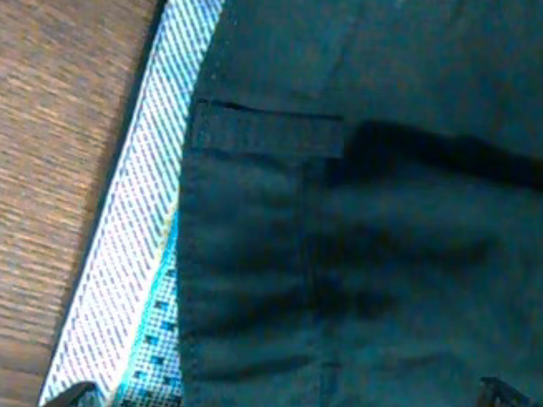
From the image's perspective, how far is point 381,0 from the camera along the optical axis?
0.594ft

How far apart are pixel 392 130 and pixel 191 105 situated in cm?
7.2

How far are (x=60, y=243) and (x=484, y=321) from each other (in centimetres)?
15.2

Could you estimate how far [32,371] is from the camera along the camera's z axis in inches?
5.87

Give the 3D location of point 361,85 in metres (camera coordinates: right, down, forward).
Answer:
(0.031, -0.040, 0.183)

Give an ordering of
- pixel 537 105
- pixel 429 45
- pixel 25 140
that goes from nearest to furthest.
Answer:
pixel 25 140 < pixel 429 45 < pixel 537 105

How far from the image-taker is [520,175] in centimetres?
21.1

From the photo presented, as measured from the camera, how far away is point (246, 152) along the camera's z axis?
0.168 metres

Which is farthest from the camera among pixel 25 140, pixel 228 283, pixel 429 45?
pixel 429 45

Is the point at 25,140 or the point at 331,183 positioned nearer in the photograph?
the point at 25,140

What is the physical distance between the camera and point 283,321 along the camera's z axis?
0.573ft

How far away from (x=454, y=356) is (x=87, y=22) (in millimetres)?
165

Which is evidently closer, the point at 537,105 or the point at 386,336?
the point at 386,336

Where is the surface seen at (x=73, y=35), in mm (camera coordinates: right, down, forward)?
(-53, -45, 149)

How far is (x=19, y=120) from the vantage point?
14.6cm

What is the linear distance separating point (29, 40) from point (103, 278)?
67 mm

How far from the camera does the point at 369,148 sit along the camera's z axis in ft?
0.608

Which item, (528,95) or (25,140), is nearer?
(25,140)

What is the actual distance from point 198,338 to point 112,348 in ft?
0.083

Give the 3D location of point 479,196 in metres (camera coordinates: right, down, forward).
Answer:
(0.078, -0.002, 0.199)

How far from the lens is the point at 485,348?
0.201 m

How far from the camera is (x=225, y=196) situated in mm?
166
